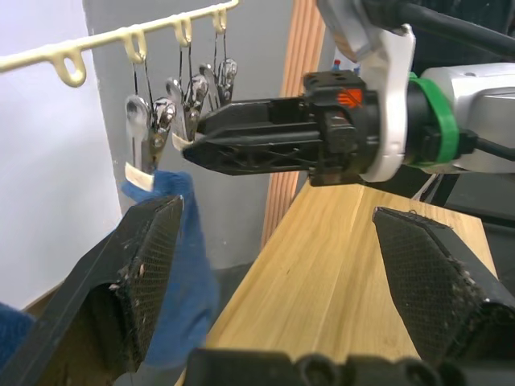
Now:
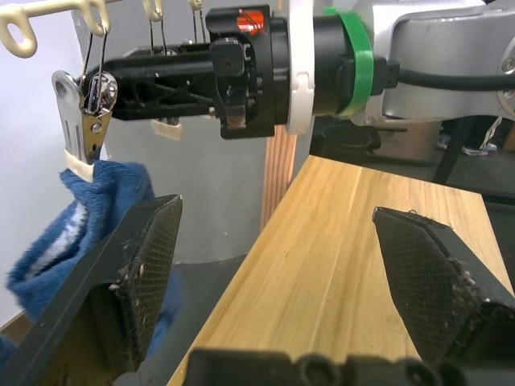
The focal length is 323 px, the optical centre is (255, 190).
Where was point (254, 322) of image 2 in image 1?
[254, 338]
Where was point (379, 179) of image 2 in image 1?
[381, 199]
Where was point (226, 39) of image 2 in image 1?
moved
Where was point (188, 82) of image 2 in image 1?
moved
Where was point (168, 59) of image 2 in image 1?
moved
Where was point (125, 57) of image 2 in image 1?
moved
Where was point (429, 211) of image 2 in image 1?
hidden
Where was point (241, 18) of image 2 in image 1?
moved
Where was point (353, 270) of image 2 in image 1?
[353, 290]
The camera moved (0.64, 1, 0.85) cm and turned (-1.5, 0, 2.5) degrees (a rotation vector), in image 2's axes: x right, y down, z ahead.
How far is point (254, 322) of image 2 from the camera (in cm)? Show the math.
In image 1: (254, 338)
Lens distortion: small
Corrected for the turn = (254, 338) rotated by (1.5, 0, -2.5) degrees = (260, 328)
Parallax in x = 260 - 254 = 6 px, too small to triangulate
Depth by eye ~ 30.8 cm
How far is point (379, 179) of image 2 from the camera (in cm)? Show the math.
In image 1: (381, 199)
Lens distortion: small
Corrected for the turn = (381, 199) rotated by (1.5, 0, -2.5) degrees = (381, 185)
Parallax in y = 185 - 179 = 6 px, too small to triangulate
Depth by eye ~ 53.2 cm
